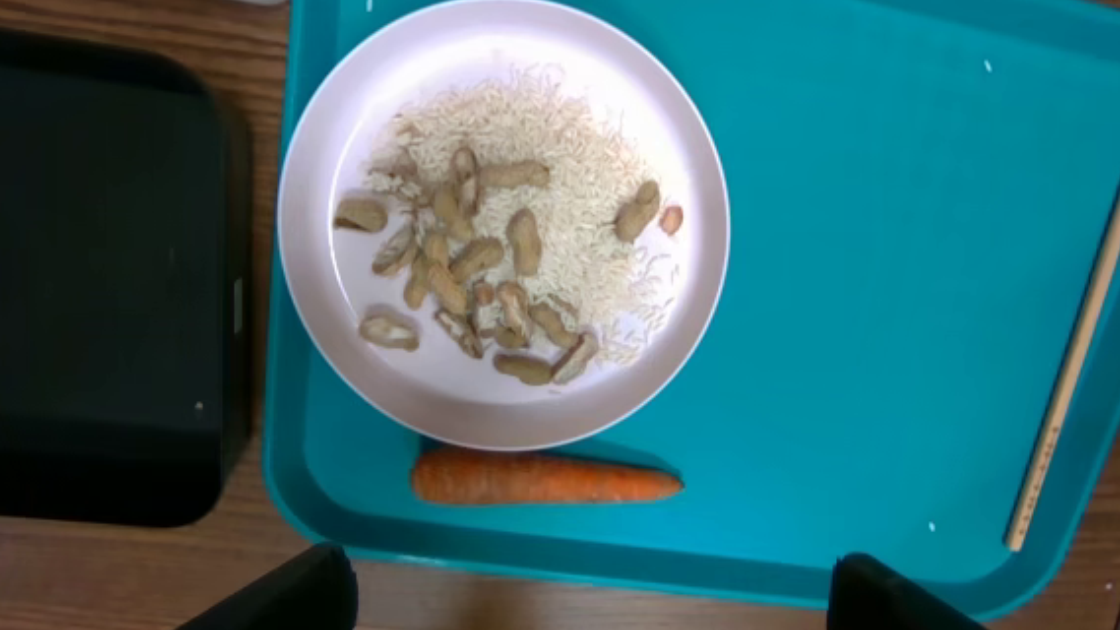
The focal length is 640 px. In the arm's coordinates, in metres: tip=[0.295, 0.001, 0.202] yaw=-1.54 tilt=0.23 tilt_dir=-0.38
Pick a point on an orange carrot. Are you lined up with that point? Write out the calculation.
Orange carrot: pixel (463, 477)
Going straight down, the gripper lands at: (551, 322)
Offset right in the image ~ -0.040 m
Offset up in the image ~ -0.068 m
Image right, in the arm's axes = (cos(yaw), sin(yaw)) = (cos(-1.54), sin(-1.54)) = (0.031, -1.000)
Image up, in the arm's axes = (-sin(yaw), cos(yaw)) = (1.000, 0.031)
Move = offset right * image right + offset up * image up = -0.040 * (0.031, -1.000) + (-0.068) * (1.000, 0.031) = (-0.069, 0.038) m
New position = tip + move = (0.295, 0.001) + (-0.069, 0.038) = (0.226, 0.039) m
Length of the move = sqrt((-0.069)**2 + 0.038**2) = 0.079 m
Lined up (within 0.02 m)? 0.079 >= 0.02, so no
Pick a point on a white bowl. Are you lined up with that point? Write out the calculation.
White bowl: pixel (459, 44)
Going straight down, the gripper lands at: (551, 322)
Offset right in the image ~ -0.036 m
Offset up in the image ~ 0.114 m
Image right, in the arm's axes = (cos(yaw), sin(yaw)) = (cos(-1.54), sin(-1.54)) = (0.031, -1.000)
Image up, in the arm's axes = (-sin(yaw), cos(yaw)) = (1.000, 0.031)
Move = offset right * image right + offset up * image up = -0.036 * (0.031, -1.000) + 0.114 * (1.000, 0.031) = (0.113, 0.040) m
New position = tip + move = (0.295, 0.001) + (0.113, 0.040) = (0.408, 0.041) m
Length of the move = sqrt(0.113**2 + 0.040**2) = 0.120 m
Lined up (within 0.02 m)? 0.120 >= 0.02, so no
